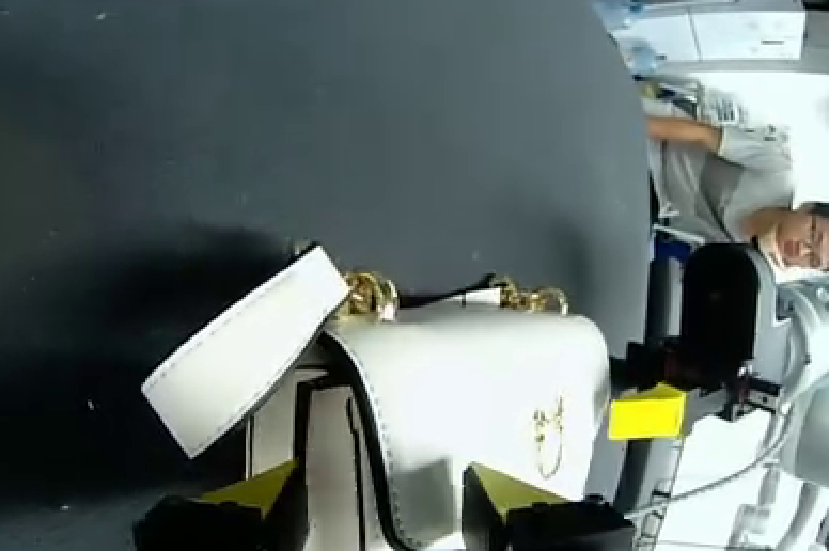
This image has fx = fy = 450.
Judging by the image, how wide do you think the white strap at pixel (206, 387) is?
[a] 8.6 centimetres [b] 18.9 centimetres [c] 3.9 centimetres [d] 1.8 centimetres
d

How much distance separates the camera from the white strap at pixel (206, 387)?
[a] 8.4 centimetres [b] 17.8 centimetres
a

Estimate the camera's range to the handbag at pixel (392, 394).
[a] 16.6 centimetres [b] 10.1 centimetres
b

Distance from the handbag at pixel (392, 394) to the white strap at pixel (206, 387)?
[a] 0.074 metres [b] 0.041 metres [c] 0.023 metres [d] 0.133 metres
b

